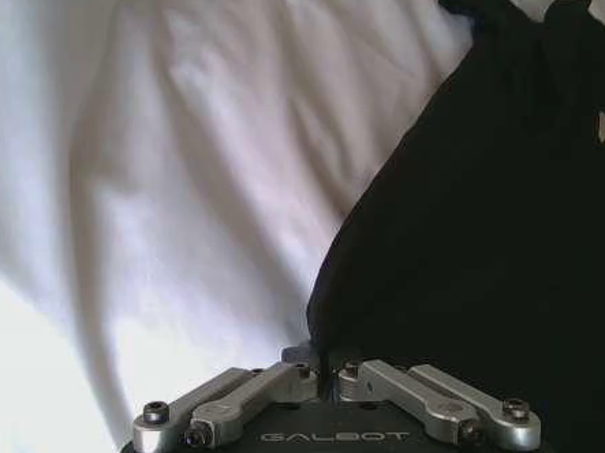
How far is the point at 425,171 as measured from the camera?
345 millimetres

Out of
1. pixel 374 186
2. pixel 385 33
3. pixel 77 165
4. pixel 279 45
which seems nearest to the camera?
pixel 77 165

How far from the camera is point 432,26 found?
0.456 m

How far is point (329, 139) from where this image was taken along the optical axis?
13.23 inches

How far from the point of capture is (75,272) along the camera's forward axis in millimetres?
233

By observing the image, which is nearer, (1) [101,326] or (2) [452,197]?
(1) [101,326]

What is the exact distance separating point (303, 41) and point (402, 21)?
109mm

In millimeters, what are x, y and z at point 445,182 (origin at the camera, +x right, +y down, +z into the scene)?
(93, -29, 352)

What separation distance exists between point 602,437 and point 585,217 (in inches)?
7.11

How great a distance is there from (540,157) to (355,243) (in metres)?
0.232

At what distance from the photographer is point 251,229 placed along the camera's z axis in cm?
28.5

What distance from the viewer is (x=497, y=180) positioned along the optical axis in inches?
15.35

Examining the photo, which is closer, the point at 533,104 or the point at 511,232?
the point at 511,232

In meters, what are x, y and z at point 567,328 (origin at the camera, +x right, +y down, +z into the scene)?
(0.177, 0.068, 0.363)

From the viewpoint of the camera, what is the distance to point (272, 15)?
36.6cm

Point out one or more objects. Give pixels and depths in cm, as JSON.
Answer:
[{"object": "T-shirt", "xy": [504, 279], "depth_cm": 35.2}]

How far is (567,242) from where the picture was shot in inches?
16.20

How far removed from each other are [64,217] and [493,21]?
399mm
